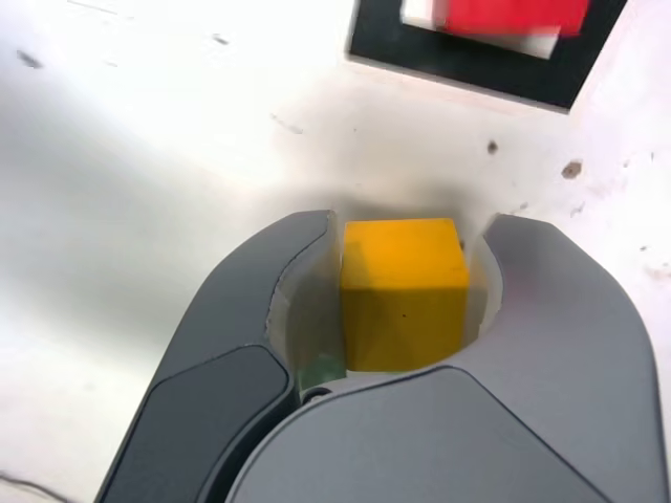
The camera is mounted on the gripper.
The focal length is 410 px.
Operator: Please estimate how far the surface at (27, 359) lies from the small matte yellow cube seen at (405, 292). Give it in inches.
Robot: Straight line: 12.0 in.
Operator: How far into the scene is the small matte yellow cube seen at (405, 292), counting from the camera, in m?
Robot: Maybe 0.128 m.
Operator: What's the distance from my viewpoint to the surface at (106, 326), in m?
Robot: I'd say 0.269 m.
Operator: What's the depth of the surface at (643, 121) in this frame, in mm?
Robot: Maybe 171 mm.
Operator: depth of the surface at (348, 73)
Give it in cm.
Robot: Close to 17.3 cm.
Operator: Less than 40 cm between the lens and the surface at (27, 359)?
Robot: yes
